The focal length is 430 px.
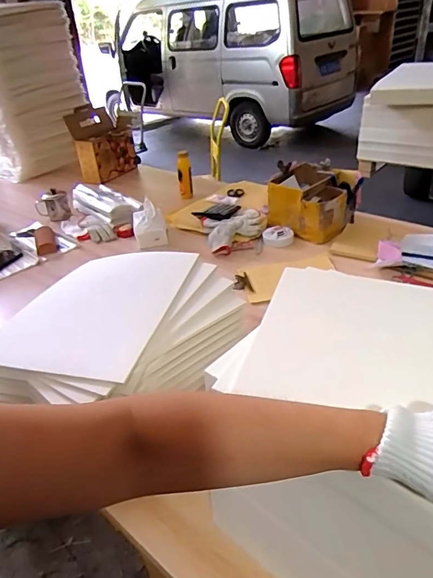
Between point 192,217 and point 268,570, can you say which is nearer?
point 268,570

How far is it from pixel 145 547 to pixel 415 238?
1071 millimetres

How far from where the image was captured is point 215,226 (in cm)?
136.6

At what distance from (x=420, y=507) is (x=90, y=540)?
1419 mm

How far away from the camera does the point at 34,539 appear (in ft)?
5.06

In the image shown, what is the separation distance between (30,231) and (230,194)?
0.75m

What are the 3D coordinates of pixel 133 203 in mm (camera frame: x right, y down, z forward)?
(-294, -302, 1521)

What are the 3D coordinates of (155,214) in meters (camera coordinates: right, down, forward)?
(-0.192, -0.234, 1.344)

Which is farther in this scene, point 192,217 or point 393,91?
point 393,91

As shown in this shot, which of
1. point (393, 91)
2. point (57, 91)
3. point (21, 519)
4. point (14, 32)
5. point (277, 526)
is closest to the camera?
point (21, 519)

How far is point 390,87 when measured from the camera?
2.18 meters

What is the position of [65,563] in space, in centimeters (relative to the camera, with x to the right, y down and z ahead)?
(-50.2, 91.5, 143.4)

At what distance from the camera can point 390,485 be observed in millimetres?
342

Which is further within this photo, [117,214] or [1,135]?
[1,135]

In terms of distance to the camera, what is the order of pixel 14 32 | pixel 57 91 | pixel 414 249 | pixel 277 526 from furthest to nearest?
pixel 57 91, pixel 14 32, pixel 414 249, pixel 277 526

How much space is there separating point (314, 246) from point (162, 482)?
1.03 meters

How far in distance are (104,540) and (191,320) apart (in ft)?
3.61

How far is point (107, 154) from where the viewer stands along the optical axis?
1885 mm

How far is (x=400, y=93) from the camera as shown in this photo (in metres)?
2.19

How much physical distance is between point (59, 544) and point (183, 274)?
1.22 metres

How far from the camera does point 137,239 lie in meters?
1.38

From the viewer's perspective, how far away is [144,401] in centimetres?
36.3

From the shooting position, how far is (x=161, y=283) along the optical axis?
2.661 feet
